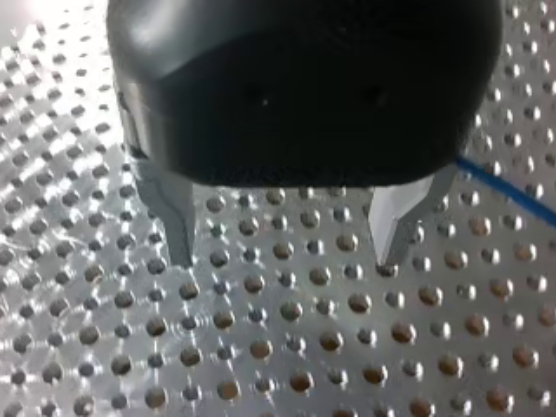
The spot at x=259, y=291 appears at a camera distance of 22 cm.
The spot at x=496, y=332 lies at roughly 21 cm from the camera.
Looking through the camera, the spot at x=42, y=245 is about 24 cm away.
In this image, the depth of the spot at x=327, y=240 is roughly 23 cm.
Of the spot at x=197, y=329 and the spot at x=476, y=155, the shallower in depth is the spot at x=197, y=329.
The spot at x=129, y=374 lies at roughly 21 cm from the camera.
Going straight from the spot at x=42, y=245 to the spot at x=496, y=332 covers 20 cm.
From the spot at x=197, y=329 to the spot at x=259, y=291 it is 3 cm.
